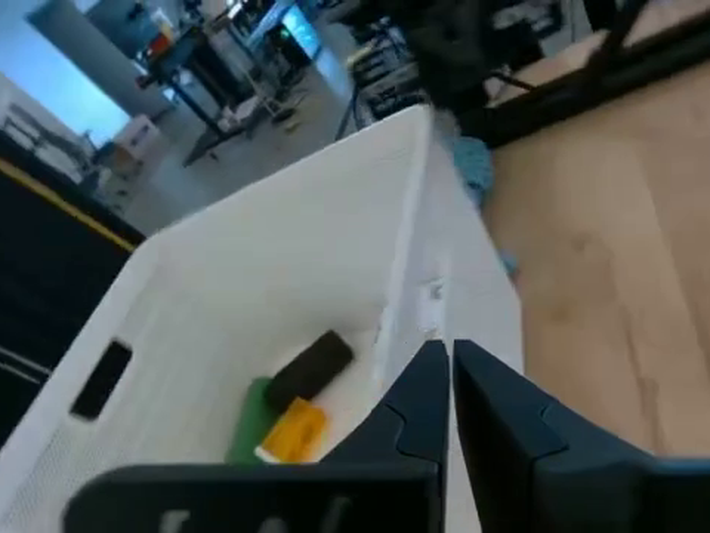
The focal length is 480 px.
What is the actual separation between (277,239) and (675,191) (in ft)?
1.26

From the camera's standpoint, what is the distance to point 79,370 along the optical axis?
451 mm

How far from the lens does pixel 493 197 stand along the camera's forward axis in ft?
1.93

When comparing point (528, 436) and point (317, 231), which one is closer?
point (528, 436)

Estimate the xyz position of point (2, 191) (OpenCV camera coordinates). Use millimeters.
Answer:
(-1351, -287, 1962)

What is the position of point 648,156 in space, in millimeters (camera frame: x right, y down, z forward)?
(311, -117, 478)

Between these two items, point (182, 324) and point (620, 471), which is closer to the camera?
point (620, 471)

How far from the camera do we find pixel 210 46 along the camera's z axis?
4.15 meters

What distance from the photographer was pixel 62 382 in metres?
0.44

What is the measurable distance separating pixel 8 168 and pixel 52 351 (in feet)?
2.39

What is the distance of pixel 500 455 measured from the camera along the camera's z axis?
67mm

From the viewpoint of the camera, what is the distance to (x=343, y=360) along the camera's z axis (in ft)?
1.76

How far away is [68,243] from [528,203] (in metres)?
2.09

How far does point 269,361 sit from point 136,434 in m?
0.17

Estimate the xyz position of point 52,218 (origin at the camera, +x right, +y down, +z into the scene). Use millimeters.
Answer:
(-1236, -197, 2077)

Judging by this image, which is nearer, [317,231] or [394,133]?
[394,133]

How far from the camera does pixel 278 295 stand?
530mm

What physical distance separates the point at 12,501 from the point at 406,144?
1.325ft

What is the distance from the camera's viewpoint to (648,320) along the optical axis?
36.7cm

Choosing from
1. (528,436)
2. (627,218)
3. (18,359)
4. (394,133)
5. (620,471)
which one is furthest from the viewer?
(18,359)

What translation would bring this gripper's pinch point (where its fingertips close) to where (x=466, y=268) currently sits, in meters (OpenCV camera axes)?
(0.059, -0.019, 0.224)

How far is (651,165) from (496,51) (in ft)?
0.74

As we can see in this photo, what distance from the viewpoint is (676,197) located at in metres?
0.43

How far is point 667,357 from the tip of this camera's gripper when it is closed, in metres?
0.32

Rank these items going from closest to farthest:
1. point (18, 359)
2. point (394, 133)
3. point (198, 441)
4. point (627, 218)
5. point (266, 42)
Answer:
point (394, 133) → point (627, 218) → point (198, 441) → point (18, 359) → point (266, 42)

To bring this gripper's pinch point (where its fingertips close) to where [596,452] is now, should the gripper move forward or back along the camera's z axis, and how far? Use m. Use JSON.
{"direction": "back", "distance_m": 0.052}

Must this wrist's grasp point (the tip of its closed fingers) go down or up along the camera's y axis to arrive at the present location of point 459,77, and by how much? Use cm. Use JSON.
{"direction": "up", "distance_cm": 16.2}
